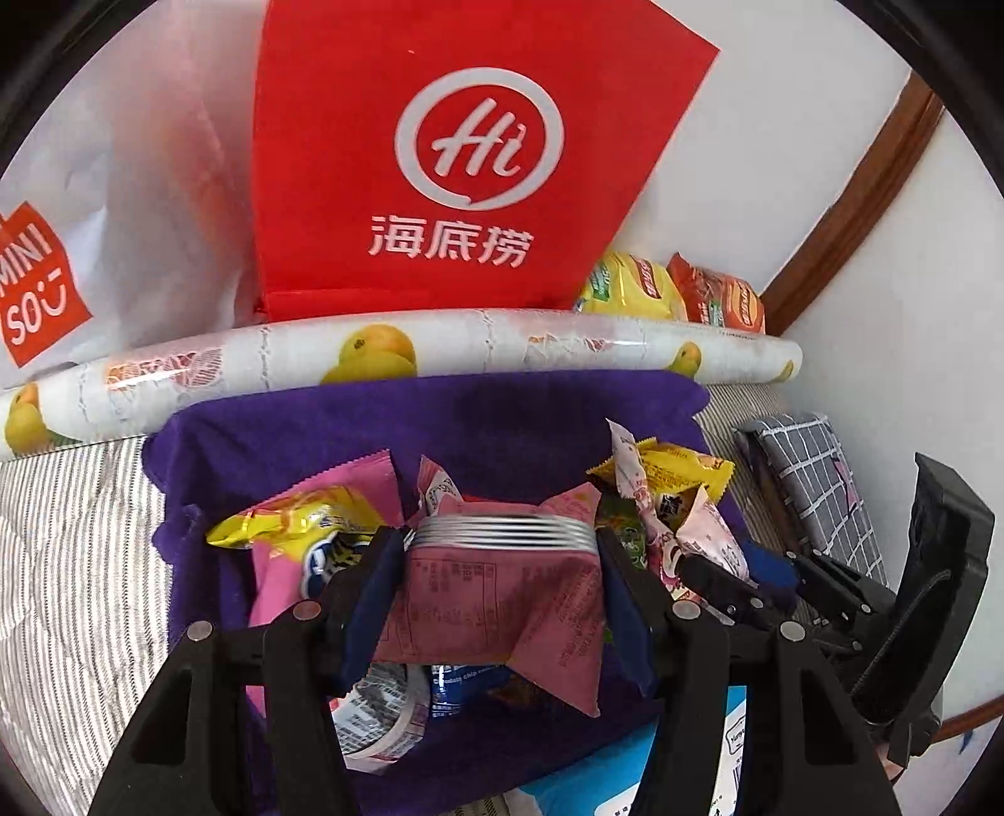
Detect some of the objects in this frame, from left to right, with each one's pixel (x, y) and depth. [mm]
1. yellow snack package: [292, 525], 120 mm
2. blue plastic package: [451, 686], 141 mm
3. white patterned roll: [513, 354], 223 mm
4. yellow snack package: [619, 283], 317 mm
5. yellow snack package: [674, 473], 214 mm
6. red snack bag: [711, 297], 388 mm

